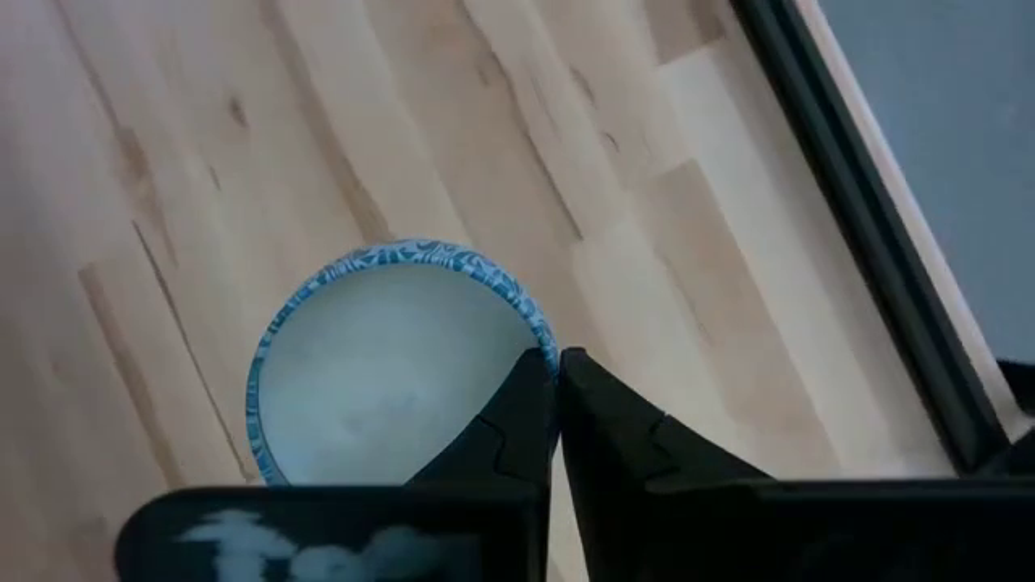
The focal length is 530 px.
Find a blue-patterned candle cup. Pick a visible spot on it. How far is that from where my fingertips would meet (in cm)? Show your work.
Where the fingertips would meet: at (565, 379), depth ≈ 10.9 cm
Blue-patterned candle cup: at (397, 338), depth ≈ 10.3 cm
Ahead = object depth - fingertip depth = 10.3 - 10.9 = -0.6 cm
Right of the fingertips ≈ -3.3 cm
Down from the fingertips ≈ -0.9 cm
Total distance = √(ahead² + right² + down²) = √((-0.6)² + (-3.3)² + (-0.9)²) = 3.5 cm
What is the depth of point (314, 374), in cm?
9.9
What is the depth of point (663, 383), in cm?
28.9
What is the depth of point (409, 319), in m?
0.10
